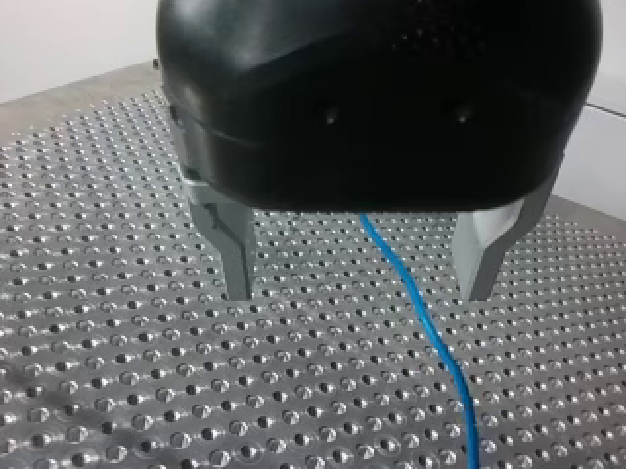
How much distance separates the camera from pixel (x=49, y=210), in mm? 406 mm
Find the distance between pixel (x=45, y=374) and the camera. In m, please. 0.286 m
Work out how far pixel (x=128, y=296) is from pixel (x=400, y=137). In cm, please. 29.8 cm
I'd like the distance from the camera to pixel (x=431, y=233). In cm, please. 52.9 cm
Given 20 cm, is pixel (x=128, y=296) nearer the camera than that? no
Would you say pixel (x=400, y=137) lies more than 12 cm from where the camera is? no
